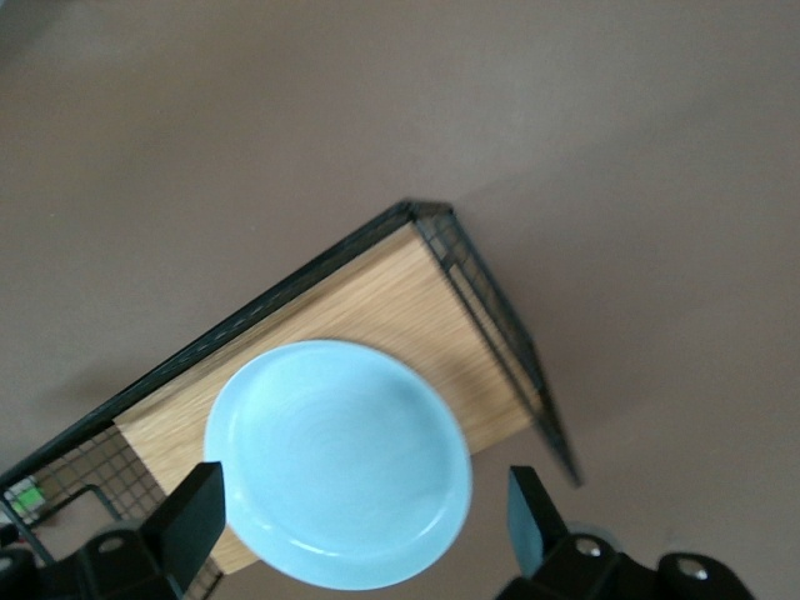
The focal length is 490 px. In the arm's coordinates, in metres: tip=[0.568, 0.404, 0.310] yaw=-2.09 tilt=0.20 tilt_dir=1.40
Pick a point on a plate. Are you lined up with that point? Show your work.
Plate: at (343, 453)
Going straight down, the gripper lands at: (430, 345)
Gap right in the image ≈ -0.058 m
Gap up in the image ≈ -0.074 m
Image right, in the arm's axes = (cos(yaw), sin(yaw)) = (cos(-2.09), sin(-2.09)) = (-0.496, -0.868)
Image up, in the arm's axes = (-sin(yaw), cos(yaw)) = (0.868, -0.496)
Move = gap right × image right + gap up × image up = -0.058 × (-0.496, -0.868) + (-0.074) × (0.868, -0.496) = (-0.035, 0.087) m
Target = tip + move = (0.568, 0.404) + (-0.035, 0.087) = (0.533, 0.491) m
Length of the move = √((-0.035)² + 0.087²) = 0.094 m
Lined up (within 0.02 m)? 0.094 ≥ 0.02, so no
